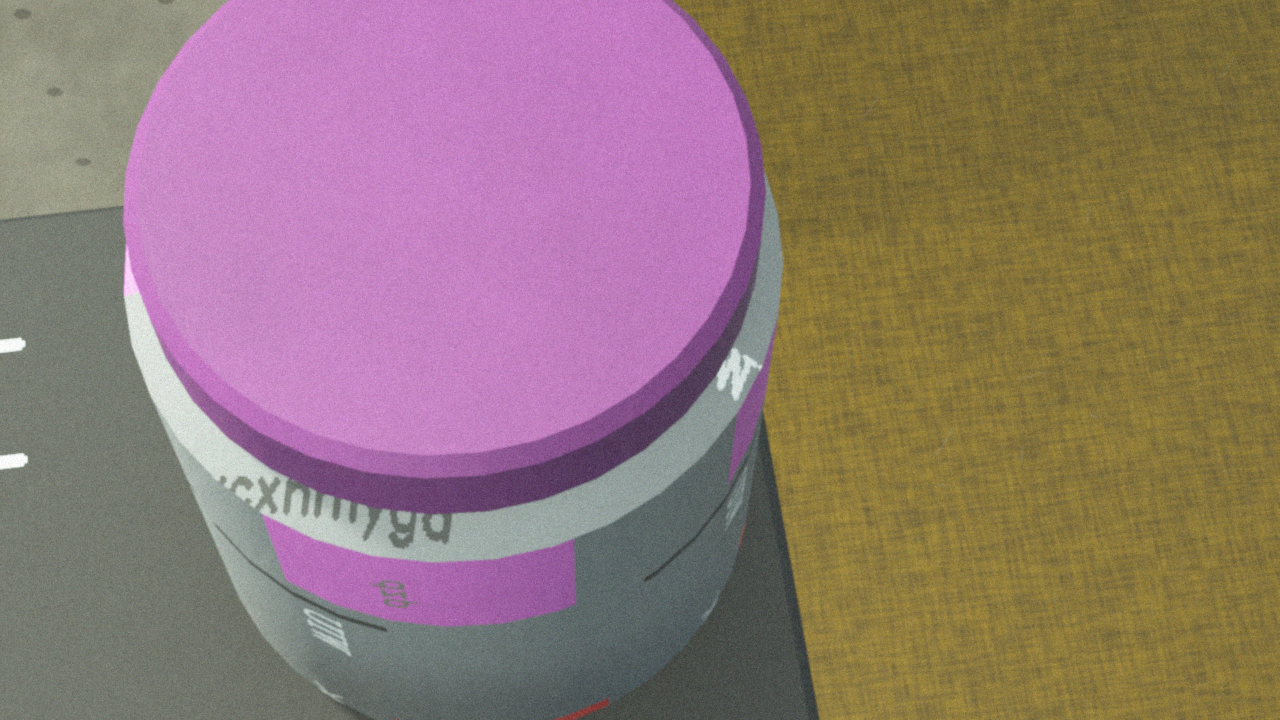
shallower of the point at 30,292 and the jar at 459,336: The jar at 459,336
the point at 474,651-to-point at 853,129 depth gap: 86.5 cm
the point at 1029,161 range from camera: 115.3 cm
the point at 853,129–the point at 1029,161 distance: 9.4 cm
